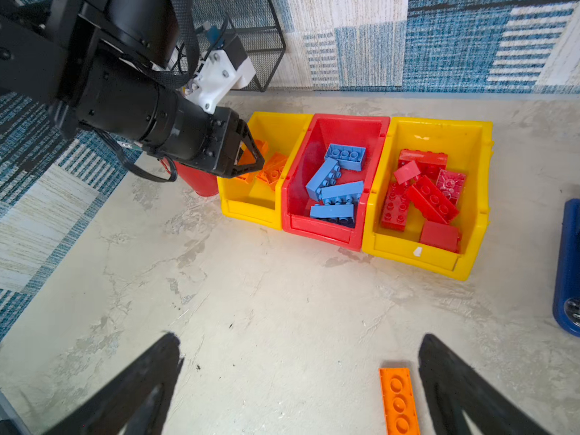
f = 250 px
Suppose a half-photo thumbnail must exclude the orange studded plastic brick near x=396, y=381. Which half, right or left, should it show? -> left
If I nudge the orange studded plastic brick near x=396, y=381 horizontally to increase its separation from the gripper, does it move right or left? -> right
